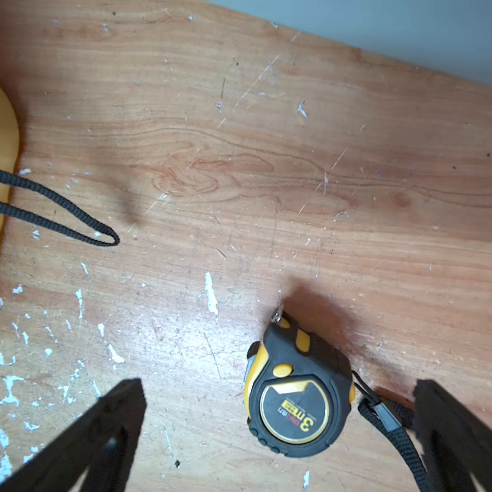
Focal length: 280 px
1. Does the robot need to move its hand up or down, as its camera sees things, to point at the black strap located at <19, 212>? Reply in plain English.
In image space, the end effector points at the black strap located at <19, 212> after moving up.
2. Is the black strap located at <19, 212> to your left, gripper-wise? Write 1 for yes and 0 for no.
1
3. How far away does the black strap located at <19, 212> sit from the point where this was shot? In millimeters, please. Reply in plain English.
The black strap located at <19, 212> is at a depth of 152 mm.
